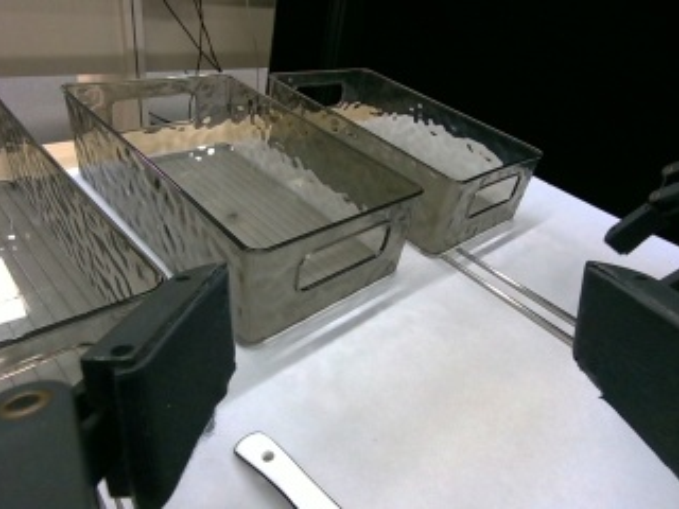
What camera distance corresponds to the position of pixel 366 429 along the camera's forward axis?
255 millimetres

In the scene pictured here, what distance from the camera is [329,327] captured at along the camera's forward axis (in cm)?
31.5

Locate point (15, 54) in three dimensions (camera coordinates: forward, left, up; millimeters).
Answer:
(1081, 726, 452)

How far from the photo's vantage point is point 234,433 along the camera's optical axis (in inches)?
9.55

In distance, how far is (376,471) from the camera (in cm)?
23.7

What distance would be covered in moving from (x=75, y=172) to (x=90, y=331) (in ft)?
0.91

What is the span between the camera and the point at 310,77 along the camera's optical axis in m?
0.54

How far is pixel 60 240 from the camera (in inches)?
12.98

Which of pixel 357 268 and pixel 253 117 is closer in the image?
pixel 357 268

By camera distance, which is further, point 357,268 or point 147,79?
point 147,79

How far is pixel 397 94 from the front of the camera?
0.56m

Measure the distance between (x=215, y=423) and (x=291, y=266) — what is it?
9.3cm

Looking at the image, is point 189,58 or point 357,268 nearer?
point 357,268

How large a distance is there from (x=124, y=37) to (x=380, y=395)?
4.075 feet

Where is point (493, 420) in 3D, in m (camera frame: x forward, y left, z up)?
(0.272, -0.093, -0.101)

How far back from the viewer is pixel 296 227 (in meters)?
0.40

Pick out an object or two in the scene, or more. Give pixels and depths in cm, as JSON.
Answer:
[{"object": "pale utensil handle", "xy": [272, 474], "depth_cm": 22.6}]

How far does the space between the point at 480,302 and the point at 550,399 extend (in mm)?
93
